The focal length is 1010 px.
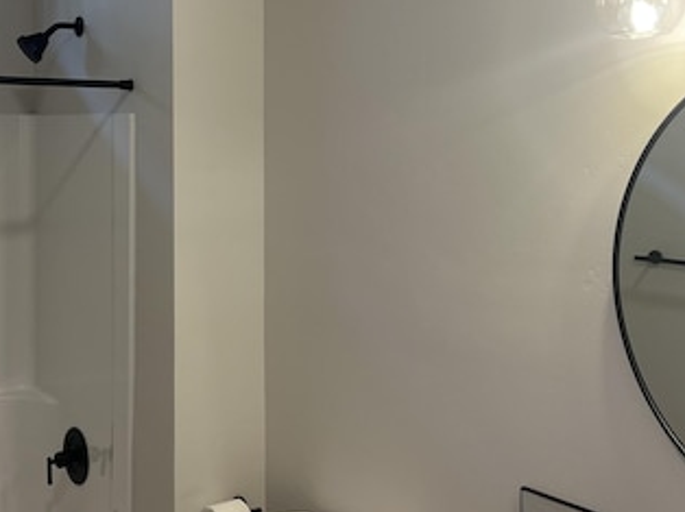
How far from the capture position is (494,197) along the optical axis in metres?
2.02

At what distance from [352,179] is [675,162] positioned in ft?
2.66

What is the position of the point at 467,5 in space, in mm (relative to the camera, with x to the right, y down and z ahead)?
(251, -504, 2031)

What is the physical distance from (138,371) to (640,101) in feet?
4.75

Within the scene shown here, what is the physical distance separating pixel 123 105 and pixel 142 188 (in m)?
0.24

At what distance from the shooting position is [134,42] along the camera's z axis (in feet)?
8.29

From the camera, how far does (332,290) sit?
2.41 m

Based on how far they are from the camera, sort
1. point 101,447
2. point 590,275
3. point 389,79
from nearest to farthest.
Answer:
point 590,275
point 389,79
point 101,447

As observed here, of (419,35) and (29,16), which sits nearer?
(419,35)

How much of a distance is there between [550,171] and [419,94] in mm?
371

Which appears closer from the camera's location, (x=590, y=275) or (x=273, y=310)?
(x=590, y=275)

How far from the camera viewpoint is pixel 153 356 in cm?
254

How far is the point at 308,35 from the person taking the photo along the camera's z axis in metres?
2.39

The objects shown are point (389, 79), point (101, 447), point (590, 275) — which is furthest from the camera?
point (101, 447)

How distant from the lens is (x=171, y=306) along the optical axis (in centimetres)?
246

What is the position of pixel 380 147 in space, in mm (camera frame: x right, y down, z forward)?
(83, -242, 2244)

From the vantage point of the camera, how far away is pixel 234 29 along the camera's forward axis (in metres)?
2.48

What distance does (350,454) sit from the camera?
2.41 m

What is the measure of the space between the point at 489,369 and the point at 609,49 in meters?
0.67

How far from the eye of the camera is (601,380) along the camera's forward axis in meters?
1.87

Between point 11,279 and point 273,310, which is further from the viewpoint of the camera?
point 11,279

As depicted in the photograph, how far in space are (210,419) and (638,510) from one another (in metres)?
1.09

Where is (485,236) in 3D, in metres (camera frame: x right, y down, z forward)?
(0.28, -0.04, 2.04)
